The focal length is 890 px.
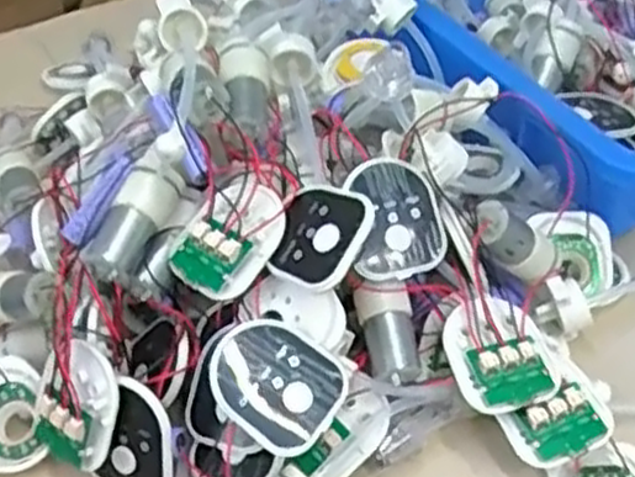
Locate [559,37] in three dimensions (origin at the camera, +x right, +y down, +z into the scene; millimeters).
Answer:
(162, -134, 591)

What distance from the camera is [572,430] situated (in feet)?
1.350

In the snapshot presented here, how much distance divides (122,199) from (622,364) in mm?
275

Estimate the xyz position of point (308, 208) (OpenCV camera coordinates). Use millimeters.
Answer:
(-4, -14, 424)

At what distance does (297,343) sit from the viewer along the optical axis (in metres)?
0.399

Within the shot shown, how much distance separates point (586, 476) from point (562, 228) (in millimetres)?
152

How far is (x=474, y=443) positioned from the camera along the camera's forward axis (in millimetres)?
436

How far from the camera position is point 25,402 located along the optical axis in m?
0.450

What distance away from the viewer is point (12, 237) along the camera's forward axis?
1.700 feet

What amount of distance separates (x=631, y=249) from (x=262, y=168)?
246 mm

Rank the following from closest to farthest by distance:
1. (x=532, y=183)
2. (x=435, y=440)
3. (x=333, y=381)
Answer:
(x=333, y=381) → (x=435, y=440) → (x=532, y=183)

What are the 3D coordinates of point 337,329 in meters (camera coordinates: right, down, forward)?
(0.009, 0.042, 0.406)

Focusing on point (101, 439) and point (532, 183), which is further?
point (532, 183)

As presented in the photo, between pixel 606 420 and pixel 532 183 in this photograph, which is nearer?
pixel 606 420

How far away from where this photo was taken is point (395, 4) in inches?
22.62

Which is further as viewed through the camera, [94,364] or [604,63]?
[604,63]

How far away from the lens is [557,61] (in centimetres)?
58.7

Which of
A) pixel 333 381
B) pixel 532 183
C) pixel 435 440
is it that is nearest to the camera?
pixel 333 381

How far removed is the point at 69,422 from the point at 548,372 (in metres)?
0.225

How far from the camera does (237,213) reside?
0.424 meters

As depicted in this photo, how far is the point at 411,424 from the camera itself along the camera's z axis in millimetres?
431

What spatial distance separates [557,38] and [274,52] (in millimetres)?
213

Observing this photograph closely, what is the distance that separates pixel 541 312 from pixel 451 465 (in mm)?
104
